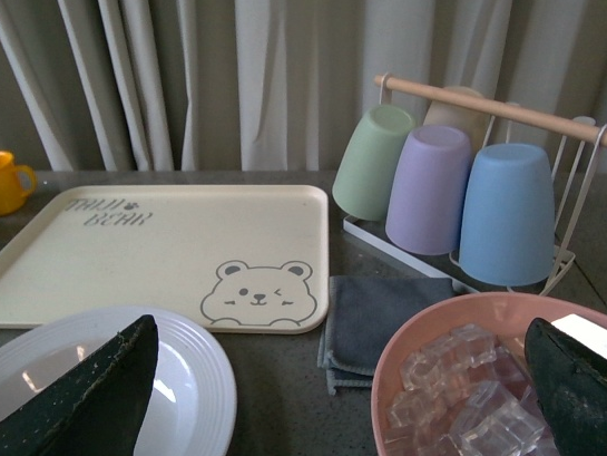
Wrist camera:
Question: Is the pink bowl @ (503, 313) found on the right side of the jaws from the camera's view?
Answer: yep

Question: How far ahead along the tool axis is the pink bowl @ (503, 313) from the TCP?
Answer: 6.3 in

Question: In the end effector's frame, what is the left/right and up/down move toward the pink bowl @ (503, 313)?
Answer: right by 5.1 in / down by 5.2 in

